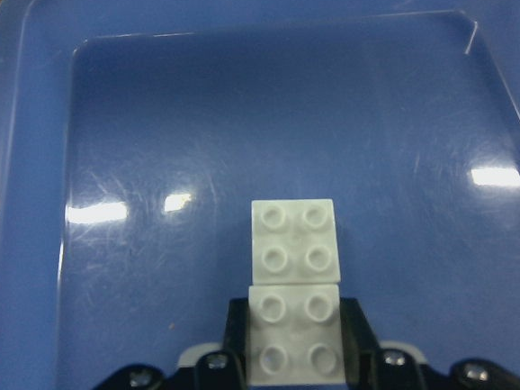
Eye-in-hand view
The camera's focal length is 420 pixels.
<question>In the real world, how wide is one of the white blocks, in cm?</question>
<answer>3.1 cm</answer>
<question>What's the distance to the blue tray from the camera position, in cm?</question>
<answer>15.8 cm</answer>
